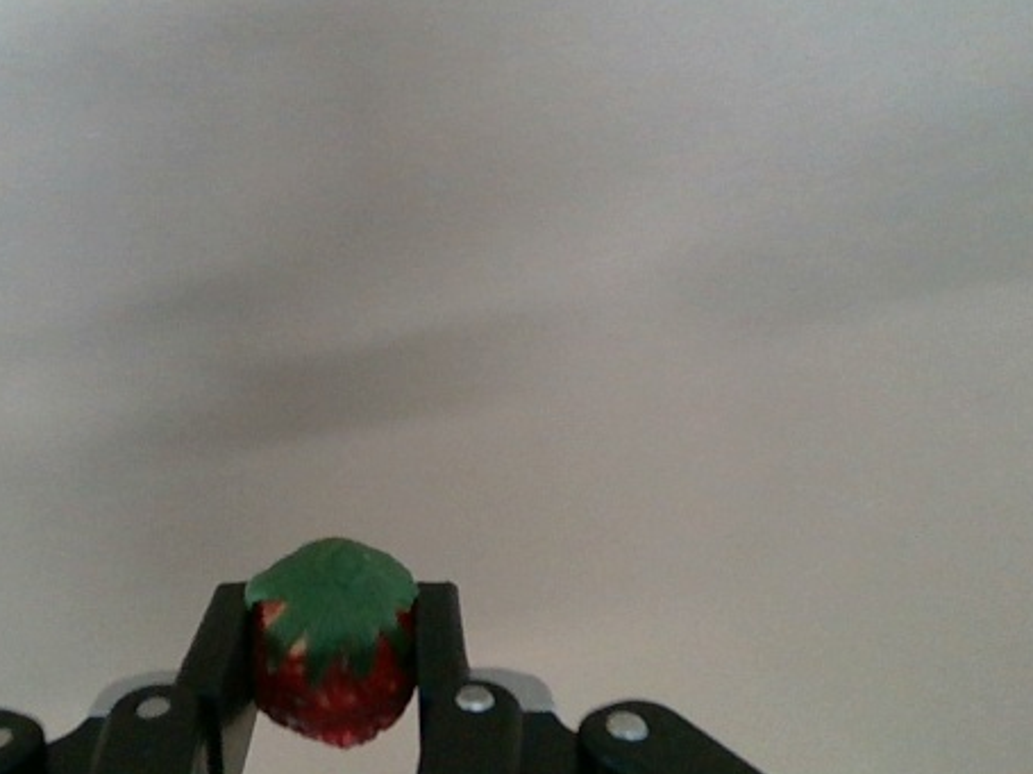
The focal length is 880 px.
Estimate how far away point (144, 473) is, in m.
0.32
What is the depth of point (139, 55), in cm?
24.6
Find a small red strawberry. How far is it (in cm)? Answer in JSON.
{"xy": [334, 604], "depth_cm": 14.1}
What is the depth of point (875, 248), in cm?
25.0
